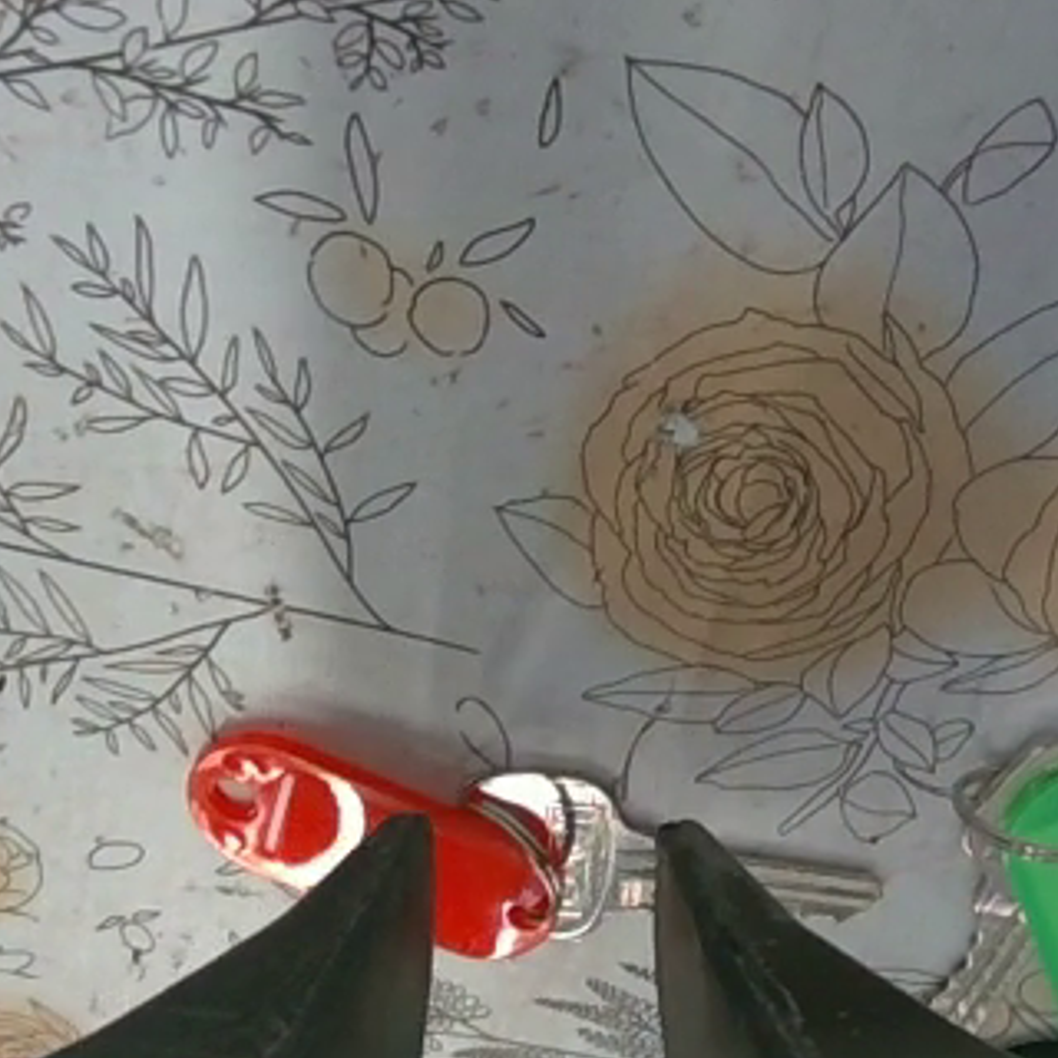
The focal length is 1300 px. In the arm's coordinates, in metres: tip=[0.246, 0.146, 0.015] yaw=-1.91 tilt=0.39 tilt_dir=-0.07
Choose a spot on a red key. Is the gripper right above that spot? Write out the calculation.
Red key: pixel (282, 808)
Spot straight below the gripper: (551, 808)
Gap right in the image ≈ -0.033 m
Gap up in the image ≈ 0.000 m
Image right, in the arm's axes = (cos(yaw), sin(yaw)) = (cos(-1.91), sin(-1.91)) = (-0.333, -0.943)
Image up, in the arm's axes = (-sin(yaw), cos(yaw)) = (0.943, -0.333)
Move = gap right · image right + gap up · image up = -0.033 · (-0.333, -0.943) + 0.000 · (0.943, -0.333) = (0.011, 0.031) m
Target = tip + move = (0.246, 0.146) + (0.011, 0.031) = (0.257, 0.177) m
Distance to move = √(0.011² + 0.031²) = 0.033 m
Lined up (within 0.02 m)? 0.033 ≥ 0.02, so no
